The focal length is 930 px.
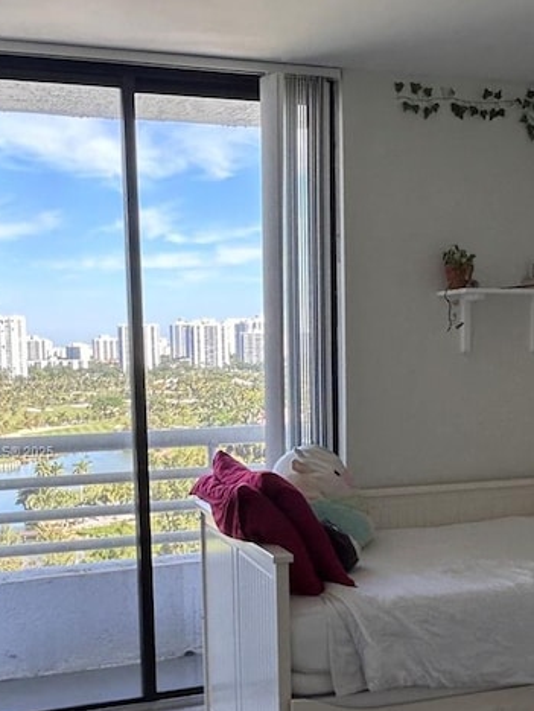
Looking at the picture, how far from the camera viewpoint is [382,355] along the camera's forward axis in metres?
3.66

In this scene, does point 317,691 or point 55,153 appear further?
point 55,153

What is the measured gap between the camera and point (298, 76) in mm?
3556

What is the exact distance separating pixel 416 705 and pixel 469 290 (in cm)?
165

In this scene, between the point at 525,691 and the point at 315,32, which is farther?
the point at 315,32

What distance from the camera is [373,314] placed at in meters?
3.65

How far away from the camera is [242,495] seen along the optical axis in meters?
2.68

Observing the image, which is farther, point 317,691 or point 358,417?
point 358,417

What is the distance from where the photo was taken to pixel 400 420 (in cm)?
368

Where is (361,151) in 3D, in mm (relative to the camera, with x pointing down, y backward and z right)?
(-776, -3649, 367)

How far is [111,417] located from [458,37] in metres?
1.84

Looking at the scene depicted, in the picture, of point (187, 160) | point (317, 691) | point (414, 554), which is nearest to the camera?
point (317, 691)

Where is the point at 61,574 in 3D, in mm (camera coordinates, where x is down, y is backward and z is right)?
(865, -3659, -807)

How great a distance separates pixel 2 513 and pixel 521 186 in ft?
7.97

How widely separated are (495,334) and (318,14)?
4.82ft

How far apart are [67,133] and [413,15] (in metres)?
1.34

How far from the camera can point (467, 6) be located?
2915 millimetres

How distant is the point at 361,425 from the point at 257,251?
0.79 meters

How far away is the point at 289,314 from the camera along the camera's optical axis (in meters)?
3.54

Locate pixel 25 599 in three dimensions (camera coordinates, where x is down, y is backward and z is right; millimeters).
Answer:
(948, -3612, -938)

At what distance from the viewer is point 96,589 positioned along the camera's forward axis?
3.70 m

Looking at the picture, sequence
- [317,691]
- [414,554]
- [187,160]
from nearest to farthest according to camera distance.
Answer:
[317,691] < [414,554] < [187,160]

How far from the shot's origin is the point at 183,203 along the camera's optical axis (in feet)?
12.0
